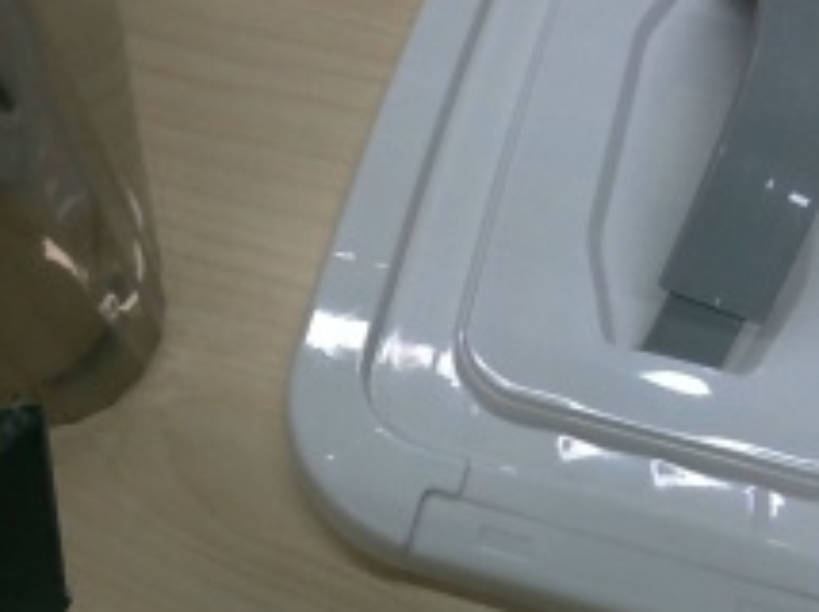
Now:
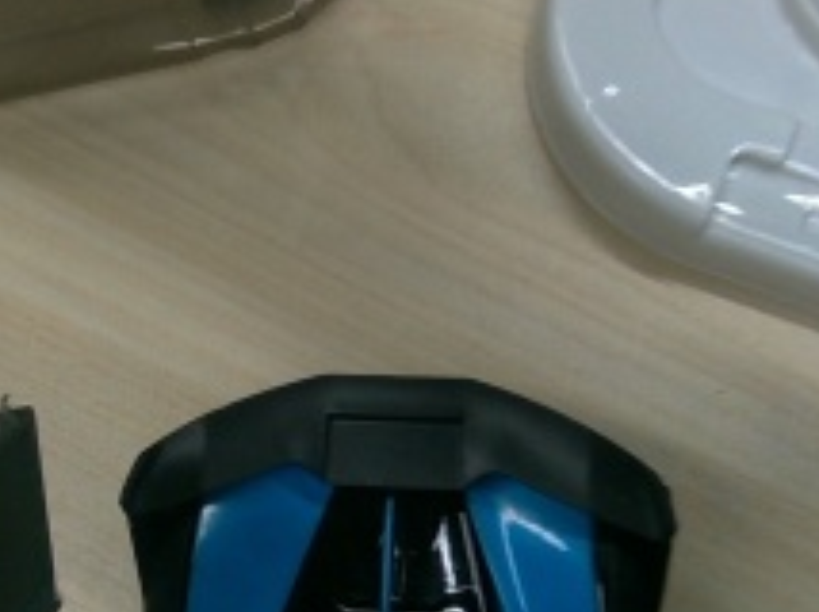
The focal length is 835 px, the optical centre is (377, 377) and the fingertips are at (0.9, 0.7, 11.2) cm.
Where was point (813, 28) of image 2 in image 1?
[478, 388]
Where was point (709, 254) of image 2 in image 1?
[419, 562]
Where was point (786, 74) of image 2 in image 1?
[463, 422]
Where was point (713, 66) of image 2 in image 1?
[412, 420]
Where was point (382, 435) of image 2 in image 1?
out of view
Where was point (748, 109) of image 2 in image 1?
[435, 454]
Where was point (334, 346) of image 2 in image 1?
out of view
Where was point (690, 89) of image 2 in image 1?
[393, 442]
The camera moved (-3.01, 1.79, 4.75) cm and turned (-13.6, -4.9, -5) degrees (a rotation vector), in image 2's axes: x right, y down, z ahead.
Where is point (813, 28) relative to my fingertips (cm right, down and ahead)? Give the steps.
Same point in image 1: (478, 388)
Lens distortion: small
Without the rotation = (478, 388) rotated by (13.6, 4.9, 5) degrees = (563, 198)
Parallax in x = 563 - 813 = -250 px
Pixels from centre = 563 - 377 = 186 px
Depth = (focal length × move right - pixels from centre × move ahead) / parallax = (835 × (-3.01) - 186 × 4.75) / (-250) = (-2513.35 - 883.5) / (-250) = -3396.85 / (-250) = 13.6 cm
Right of the camera ≈ 7.2 cm
Down from the camera ≈ -5.8 cm
Offset = (right, down, depth) - fingertips = (7.2, -5.8, 13.6) - (0.9, 0.7, 11.2) = (6.3, -6.5, 2.4) cm
Between the fingers? no
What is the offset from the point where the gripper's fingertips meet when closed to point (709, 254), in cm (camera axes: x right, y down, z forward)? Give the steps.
Same point in image 1: (419, 562)
Lens distortion: small
Without the rotation = (419, 562) rotated by (13.6, 4.9, 5) degrees = (482, 368)
Parallax in x = 482 - 709 = -227 px
Pixels from centre = 482 - 377 = 105 px
Depth = (focal length × move right - pixels from centre × move ahead) / parallax = (835 × (-3.01) - 105 × 4.75) / (-227) = (-2513.35 - 498.75) / (-227) = -3012.1 / (-227) = 13.3 cm
Right of the camera = (x - centre x) × depth / focal length = (709 - 377) × 13.3 / 835 = 5.3 cm
Down from the camera = (y - centre y) × depth / focal length = (254 - 377) × 13.3 / 835 = -2.0 cm
Offset = (right, down, depth) - fingertips = (5.3, -2.0, 13.3) - (0.9, 0.7, 11.2) = (4.4, -2.7, 2.1) cm
Between the fingers? no
